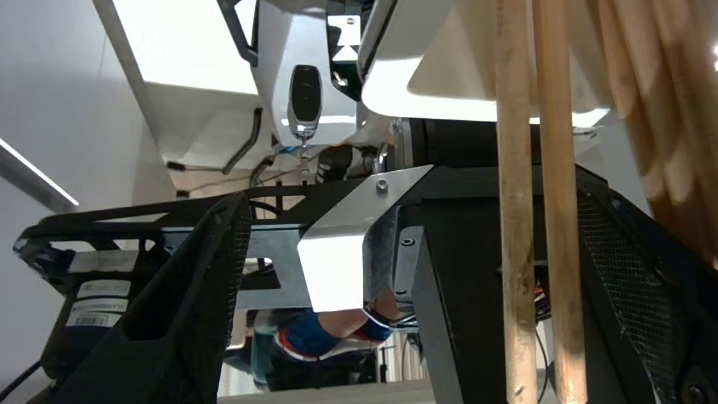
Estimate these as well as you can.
> Guess how far the spot at [328, 32] is from the lens. Use inches.
21.3
> nearer the camera? the spot at [464, 351] or the spot at [320, 289]
spot at [464, 351]
> whats closer to the camera the spot at [277, 93] or the spot at [331, 257]
spot at [331, 257]
> Can you measure the spot at [447, 347] to the spot at [464, 351]? Use inches.
0.5
> Looking at this photo, what's the depth of the spot at [447, 347]? Use inches.
11.0
> depth from camera for the spot at [91, 336]
Use inches.
11.8
> Distance, the spot at [277, 93] to the spot at [328, 32]? Use inches.
4.1
